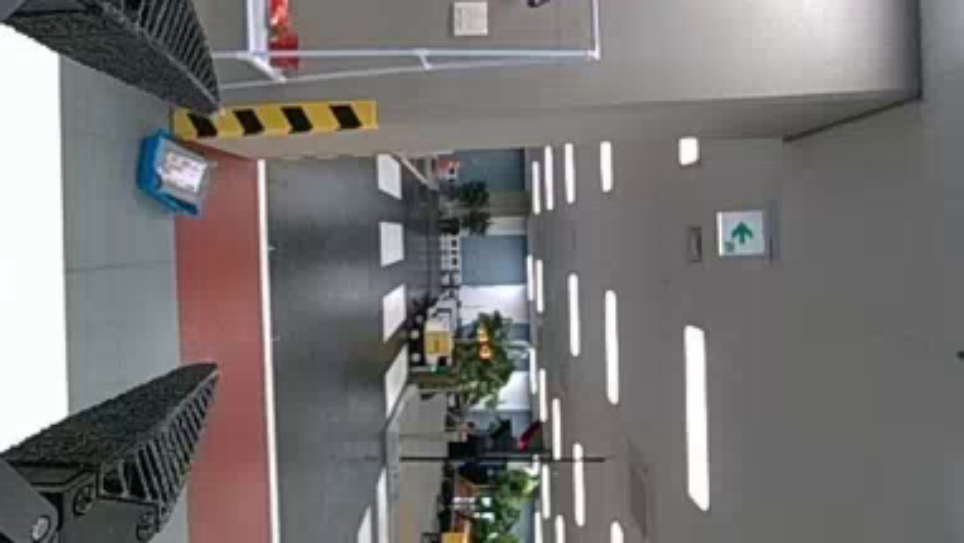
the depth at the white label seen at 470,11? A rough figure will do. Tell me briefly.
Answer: 2.0m from the camera.
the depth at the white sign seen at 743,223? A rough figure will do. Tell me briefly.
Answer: 2.8m from the camera.
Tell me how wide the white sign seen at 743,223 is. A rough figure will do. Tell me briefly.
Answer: 0.2m
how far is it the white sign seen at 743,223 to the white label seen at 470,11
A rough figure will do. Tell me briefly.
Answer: Approximately 1.8m.
